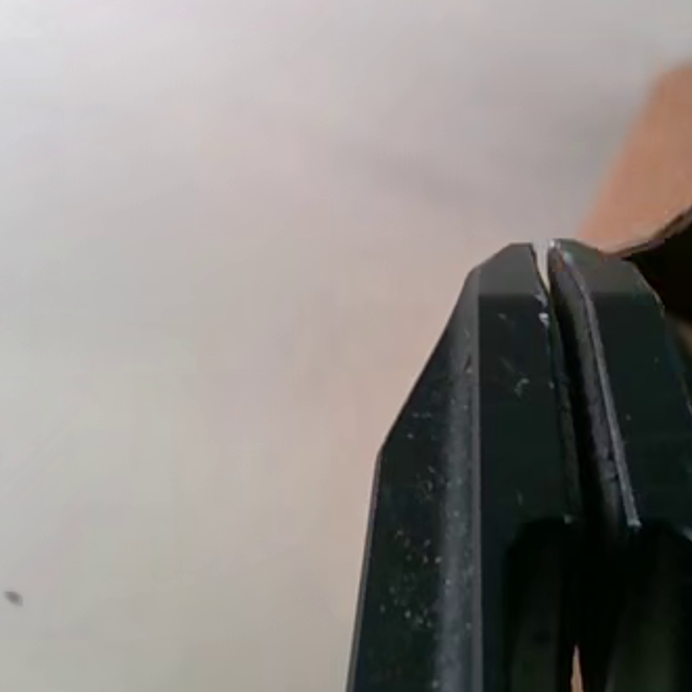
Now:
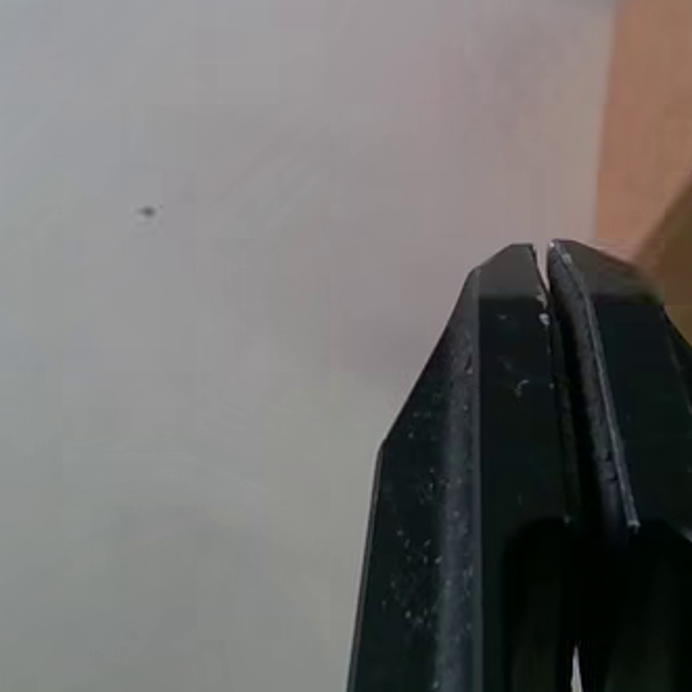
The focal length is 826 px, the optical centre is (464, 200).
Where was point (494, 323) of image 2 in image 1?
on the gripper
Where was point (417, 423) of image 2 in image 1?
on the gripper
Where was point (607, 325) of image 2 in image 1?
on the gripper
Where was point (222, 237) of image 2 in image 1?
[84, 644]
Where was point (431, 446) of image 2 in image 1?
on the gripper
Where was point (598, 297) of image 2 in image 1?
on the gripper
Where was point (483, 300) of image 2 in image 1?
on the gripper
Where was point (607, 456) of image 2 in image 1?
on the gripper
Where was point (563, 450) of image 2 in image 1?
on the gripper
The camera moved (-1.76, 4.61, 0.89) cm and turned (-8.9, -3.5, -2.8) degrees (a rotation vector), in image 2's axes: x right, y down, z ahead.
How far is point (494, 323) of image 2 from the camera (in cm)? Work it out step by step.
In image 1: it moves with the camera, so can't triangulate
Depth by eye ≈ 7.2 cm
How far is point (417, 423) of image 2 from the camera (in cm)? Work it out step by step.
In image 1: it moves with the camera, so can't triangulate
Depth by eye ≈ 6.6 cm
